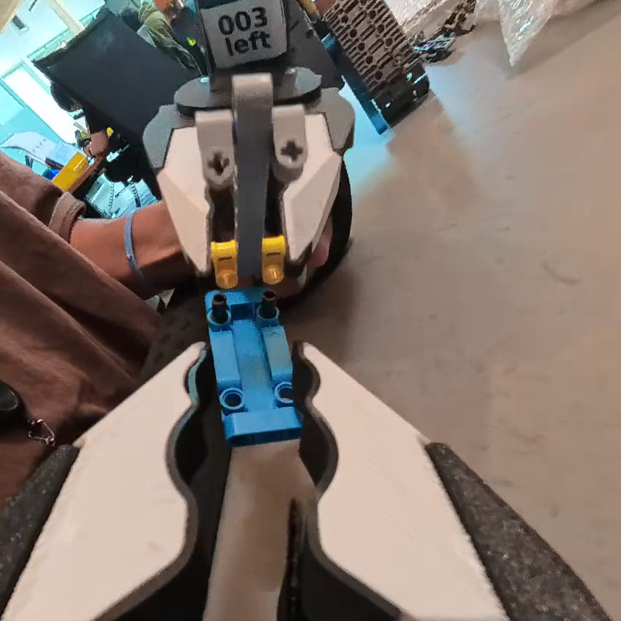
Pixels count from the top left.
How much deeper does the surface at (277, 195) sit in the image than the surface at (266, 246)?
by 3.3 centimeters
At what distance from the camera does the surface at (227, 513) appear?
Approximately 21.4 centimeters.
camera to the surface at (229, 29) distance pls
That's 25.6 centimeters.
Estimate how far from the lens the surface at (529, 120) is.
29.5 centimeters or so.
